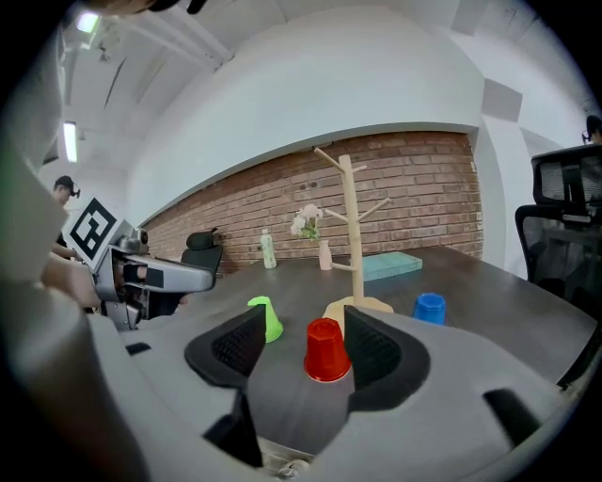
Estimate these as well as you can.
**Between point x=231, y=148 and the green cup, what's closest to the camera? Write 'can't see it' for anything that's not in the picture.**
The green cup

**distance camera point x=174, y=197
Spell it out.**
One thousand one hundred forty-five millimetres

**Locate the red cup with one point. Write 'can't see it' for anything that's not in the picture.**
x=325, y=350

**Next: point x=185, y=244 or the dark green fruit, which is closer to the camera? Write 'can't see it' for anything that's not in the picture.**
can't see it

